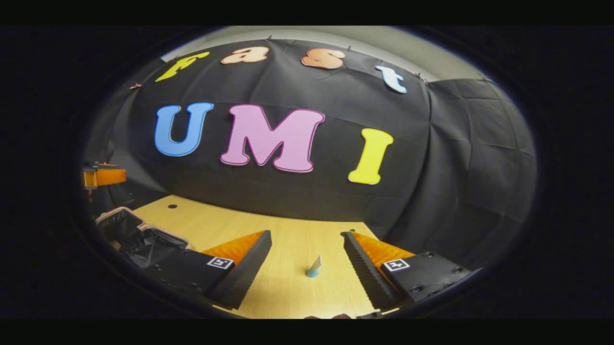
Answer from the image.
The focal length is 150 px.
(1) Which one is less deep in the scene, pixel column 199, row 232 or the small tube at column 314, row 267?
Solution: the small tube at column 314, row 267
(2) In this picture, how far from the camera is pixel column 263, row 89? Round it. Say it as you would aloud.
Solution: forty-two centimetres
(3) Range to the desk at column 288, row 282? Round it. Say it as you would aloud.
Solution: twenty-nine centimetres
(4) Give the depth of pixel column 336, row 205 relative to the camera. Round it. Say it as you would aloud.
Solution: sixty-eight centimetres
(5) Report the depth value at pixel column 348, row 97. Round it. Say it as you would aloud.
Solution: forty-nine centimetres
